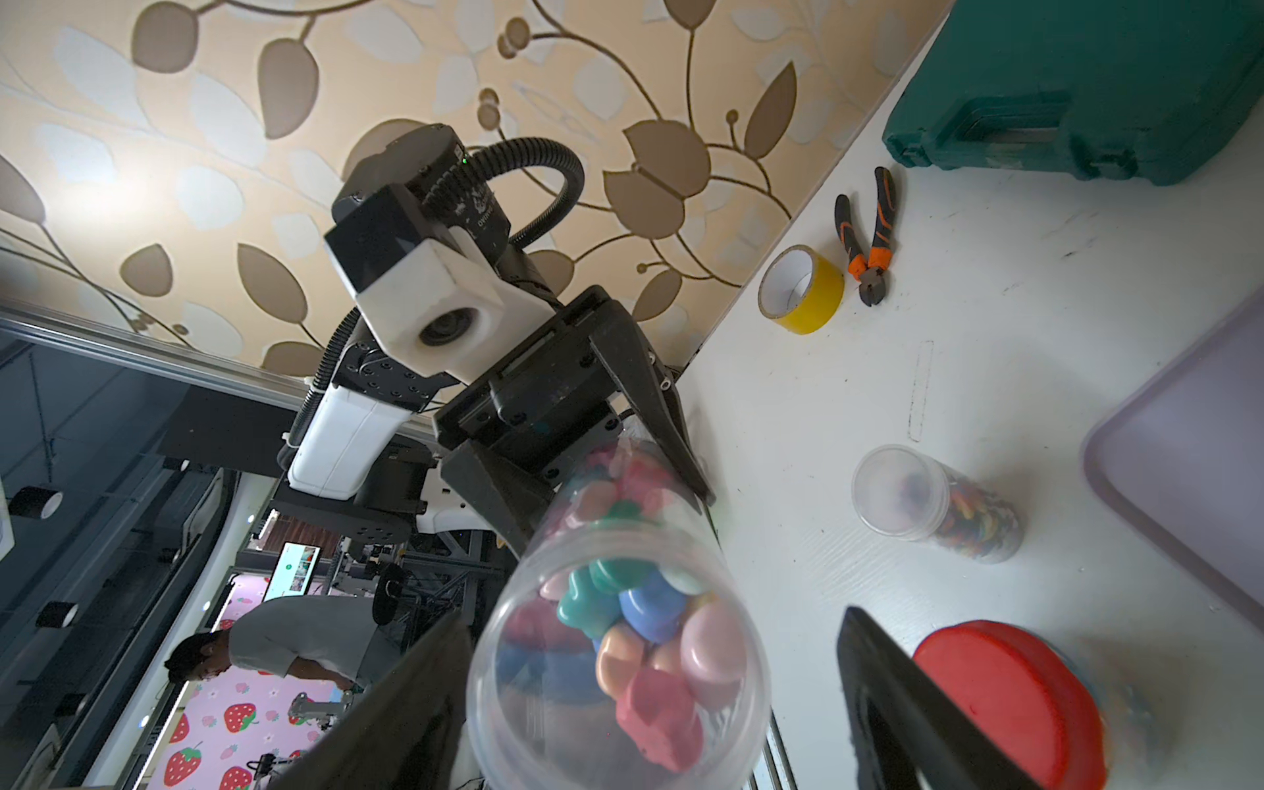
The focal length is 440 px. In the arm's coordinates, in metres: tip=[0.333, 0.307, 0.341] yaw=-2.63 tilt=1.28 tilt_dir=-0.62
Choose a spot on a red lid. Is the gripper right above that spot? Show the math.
Red lid: at (994, 667)
Where the gripper would land: (1029, 674)
Error right in the image ~ -0.012 m
Error up in the image ~ 0.003 m
Image right, in the arm's axes = (cos(yaw), sin(yaw)) = (cos(-2.63), sin(-2.63)) = (-0.872, -0.490)
Image up, in the arm's axes = (-sin(yaw), cos(yaw)) = (0.490, -0.872)
Move = error right * image right + error up * image up = -0.012 * (-0.872, -0.490) + 0.003 * (0.490, -0.872) = (0.012, 0.003) m
Target = tip + move = (0.333, 0.307) + (0.012, 0.003) = (0.345, 0.310) m
Length of the move = sqrt(0.012**2 + 0.003**2) = 0.012 m
Lined up (within 0.02 m)? 0.012 < 0.02, so yes
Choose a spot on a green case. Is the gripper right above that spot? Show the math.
Green case: at (1103, 89)
Where the gripper would land: (1029, 674)
Error right in the image ~ 0.148 m
Error up in the image ~ 0.317 m
Image right, in the arm's axes = (cos(yaw), sin(yaw)) = (cos(-2.63), sin(-2.63)) = (-0.872, -0.490)
Image up, in the arm's axes = (-sin(yaw), cos(yaw)) = (0.490, -0.872)
Move = error right * image right + error up * image up = 0.148 * (-0.872, -0.490) + 0.317 * (0.490, -0.872) = (0.026, -0.349) m
Target = tip + move = (0.333, 0.307) + (0.026, -0.349) = (0.359, -0.042) m
Length of the move = sqrt(0.026**2 + (-0.349)**2) = 0.350 m
Lined up (within 0.02 m)? 0.350 >= 0.02, so no
